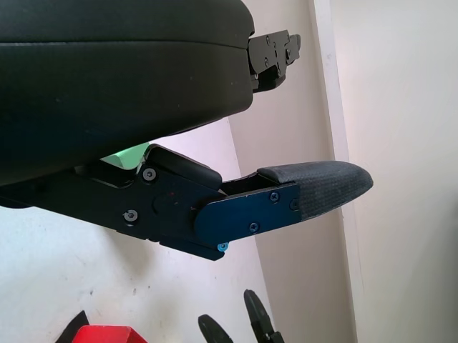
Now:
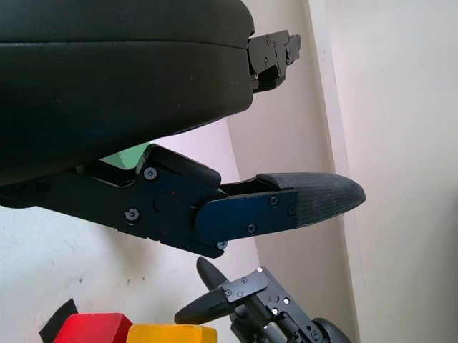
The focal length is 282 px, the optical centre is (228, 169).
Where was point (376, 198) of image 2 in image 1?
[377, 203]
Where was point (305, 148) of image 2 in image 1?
[308, 153]
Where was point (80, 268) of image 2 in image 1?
[90, 281]
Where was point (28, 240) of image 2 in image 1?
[43, 258]
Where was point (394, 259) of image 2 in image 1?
[393, 263]
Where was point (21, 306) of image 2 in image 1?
[38, 321]
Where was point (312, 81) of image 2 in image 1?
[316, 88]
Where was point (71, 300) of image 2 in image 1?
[82, 312]
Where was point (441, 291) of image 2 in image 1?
[438, 295]
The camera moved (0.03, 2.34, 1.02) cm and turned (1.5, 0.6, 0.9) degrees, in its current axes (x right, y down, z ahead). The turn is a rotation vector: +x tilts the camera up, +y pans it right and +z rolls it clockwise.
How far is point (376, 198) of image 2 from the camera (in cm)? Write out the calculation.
Match in image 1: (377, 203)
Lens distortion: small
Without the rotation = (377, 203) rotated by (-1.5, -0.6, -0.9) degrees = (374, 208)
Shift in y = 208 - 198 = 10 px
Pixels from centre = 208 - 169 = 39 px
Depth = (focal length * move down - pixels from centre * move ahead) / shift = (282 * 2.34 - 39 * 1.02) / 10 = (659.88 - 39.78) / 10 = 620.1 / 10 = 62.0 cm
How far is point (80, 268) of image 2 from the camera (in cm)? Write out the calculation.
Match in image 1: (90, 281)
Lens distortion: small
Without the rotation = (90, 281) rotated by (-1.5, -0.6, -0.9) degrees = (87, 292)
Shift in y = 292 - 268 = 24 px
Pixels from centre = 292 - 169 = 123 px
Depth = (focal length * move down - pixels from centre * move ahead) / shift = (282 * 2.34 - 123 * 1.02) / 24 = (659.88 - 125.46) / 24 = 534.42 / 24 = 22.3 cm
